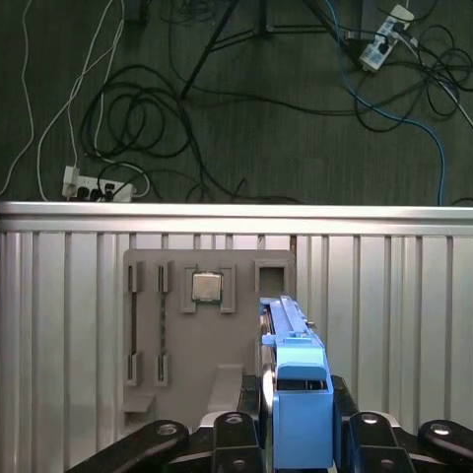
What's the camera's distance to the grey fixture plate, in centimeters? Roughly is fine. Digits only.
=> 47
I'm curious how wide the processor chip is. [centimeters] Roughly is fine. Digits only.
=> 3
Can you tell me which is farther away, the disk or the processor chip?
=> processor chip
